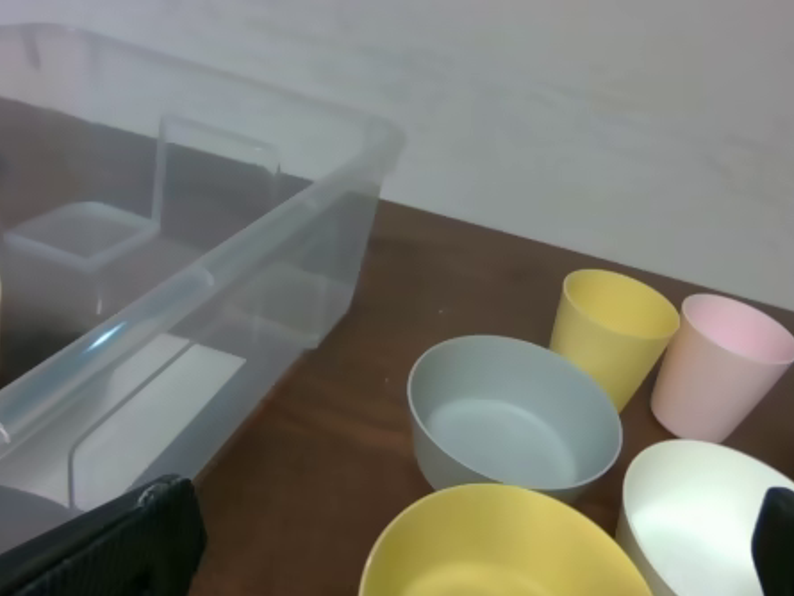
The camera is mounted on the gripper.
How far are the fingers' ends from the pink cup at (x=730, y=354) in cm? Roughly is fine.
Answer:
29
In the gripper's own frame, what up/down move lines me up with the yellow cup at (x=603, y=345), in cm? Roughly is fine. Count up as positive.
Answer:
-8
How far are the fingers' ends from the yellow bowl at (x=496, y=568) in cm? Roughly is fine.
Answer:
19
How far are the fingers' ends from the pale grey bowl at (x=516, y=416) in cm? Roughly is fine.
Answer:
28
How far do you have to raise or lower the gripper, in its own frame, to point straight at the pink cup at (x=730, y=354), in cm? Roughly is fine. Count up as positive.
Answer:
-9
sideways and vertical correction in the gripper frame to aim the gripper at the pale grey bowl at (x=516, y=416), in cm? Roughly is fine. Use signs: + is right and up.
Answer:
[3, -14]
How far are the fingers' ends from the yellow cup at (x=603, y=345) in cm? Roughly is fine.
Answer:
26
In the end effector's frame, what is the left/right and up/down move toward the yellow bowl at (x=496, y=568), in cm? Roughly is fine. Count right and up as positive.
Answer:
[1, -15]
